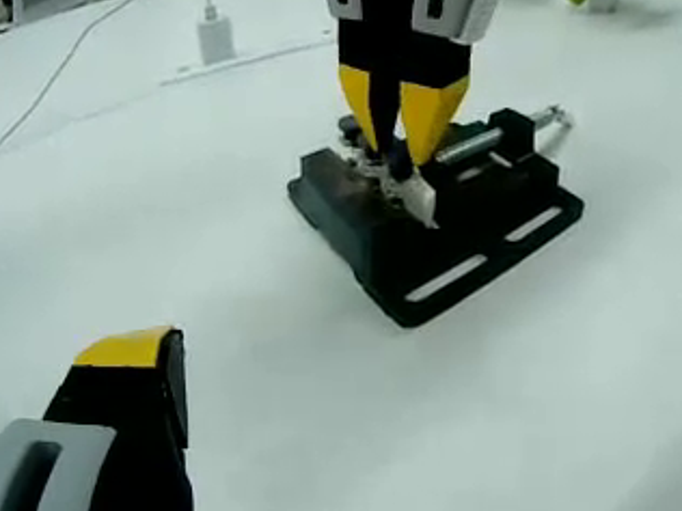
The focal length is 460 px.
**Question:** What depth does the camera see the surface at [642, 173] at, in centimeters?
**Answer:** 29.1 centimetres

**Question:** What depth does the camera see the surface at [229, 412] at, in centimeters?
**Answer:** 19.7 centimetres

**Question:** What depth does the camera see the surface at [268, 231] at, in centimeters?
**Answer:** 28.1 centimetres

